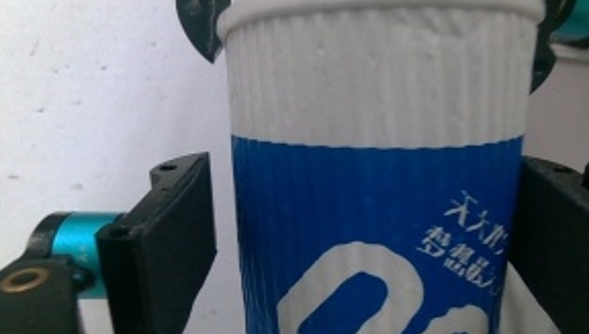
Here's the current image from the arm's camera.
Query: Less than 18 centimeters from the camera: is that where the spot at pixel (82, 257) is? Reply YES or NO.
Result: YES.
Query: What distance separates the spot at pixel (573, 58) from the spot at pixel (82, 257) (centimetres)?
Result: It's about 141.5 centimeters.
Query: The spot at pixel (461, 146) or the spot at pixel (160, 158), farther from camera?
Result: The spot at pixel (160, 158), I'd say.
